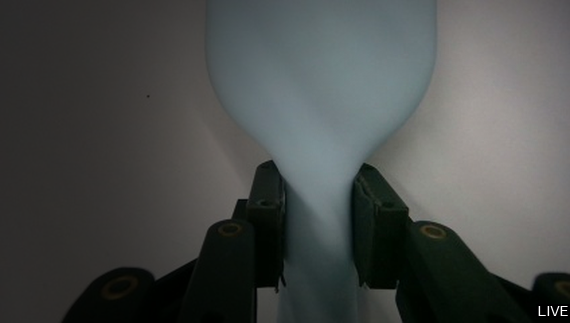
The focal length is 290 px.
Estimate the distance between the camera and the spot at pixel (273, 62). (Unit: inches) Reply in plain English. The distance between the lens and the spot at pixel (273, 62) is 2.7 inches.
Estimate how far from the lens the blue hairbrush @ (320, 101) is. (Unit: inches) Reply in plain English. The depth of the blue hairbrush @ (320, 101) is 2.8 inches.
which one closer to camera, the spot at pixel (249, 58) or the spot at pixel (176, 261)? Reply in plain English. Measured from the camera, the closer of the spot at pixel (249, 58) and the spot at pixel (176, 261) is the spot at pixel (249, 58).
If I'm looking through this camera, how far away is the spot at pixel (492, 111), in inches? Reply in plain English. The spot at pixel (492, 111) appears at a camera distance of 4.8 inches.
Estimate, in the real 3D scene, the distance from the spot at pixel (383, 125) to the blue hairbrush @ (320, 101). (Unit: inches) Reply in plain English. Going straight from the spot at pixel (383, 125) to the blue hairbrush @ (320, 101) covers 0.7 inches.
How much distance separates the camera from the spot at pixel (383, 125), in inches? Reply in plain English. The range from the camera to the spot at pixel (383, 125) is 2.9 inches.
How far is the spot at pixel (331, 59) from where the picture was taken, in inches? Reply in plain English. From the lens, the spot at pixel (331, 59) is about 2.7 inches away.
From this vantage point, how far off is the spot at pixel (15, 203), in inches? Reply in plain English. The camera is separated from the spot at pixel (15, 203) by 4.8 inches.
